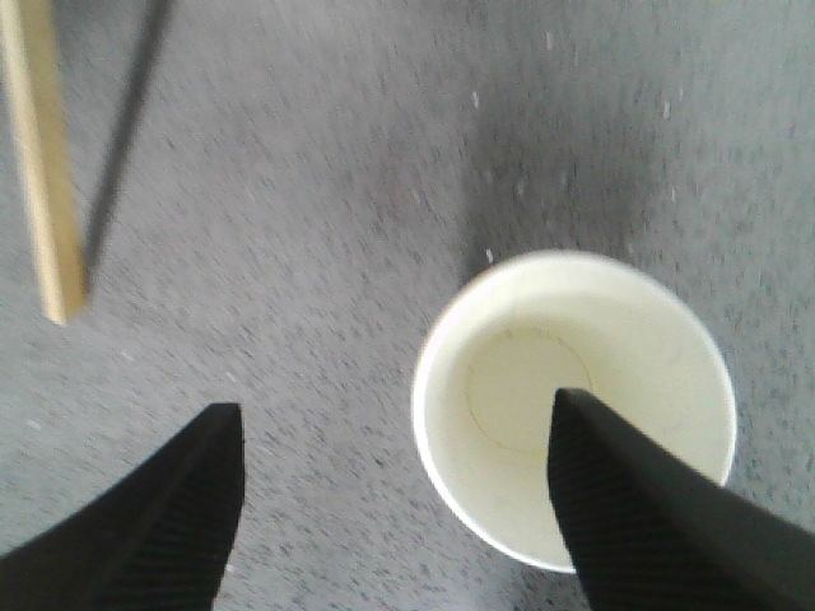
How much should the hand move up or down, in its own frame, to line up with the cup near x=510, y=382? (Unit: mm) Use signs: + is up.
-69
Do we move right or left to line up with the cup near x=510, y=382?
right
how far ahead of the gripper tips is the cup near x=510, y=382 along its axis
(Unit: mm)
134
